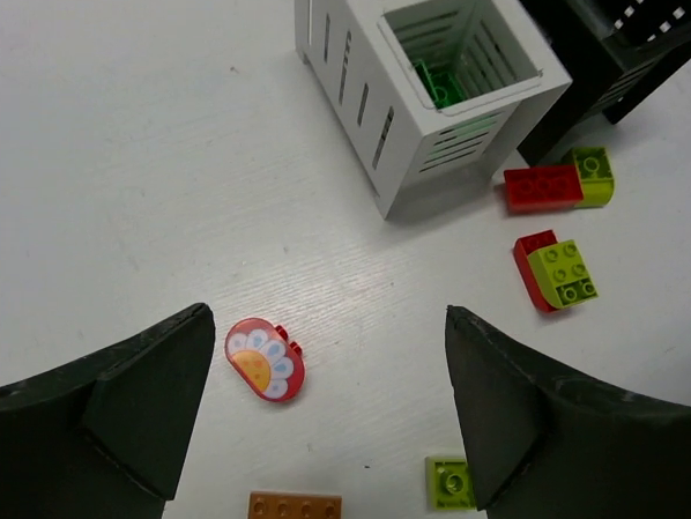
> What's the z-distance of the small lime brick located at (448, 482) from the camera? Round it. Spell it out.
Thirty-one centimetres.
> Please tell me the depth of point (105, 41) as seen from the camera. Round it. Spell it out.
Forty-one centimetres.
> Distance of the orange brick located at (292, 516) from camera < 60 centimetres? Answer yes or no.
Yes.
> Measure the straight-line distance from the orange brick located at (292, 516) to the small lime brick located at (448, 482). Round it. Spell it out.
Eleven centimetres.
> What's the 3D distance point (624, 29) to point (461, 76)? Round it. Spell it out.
Fifteen centimetres.
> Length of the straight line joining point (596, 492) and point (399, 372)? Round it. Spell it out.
Twenty-nine centimetres.
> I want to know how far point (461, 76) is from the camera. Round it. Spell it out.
Thirty-five centimetres.
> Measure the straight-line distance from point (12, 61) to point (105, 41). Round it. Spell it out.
Eight centimetres.
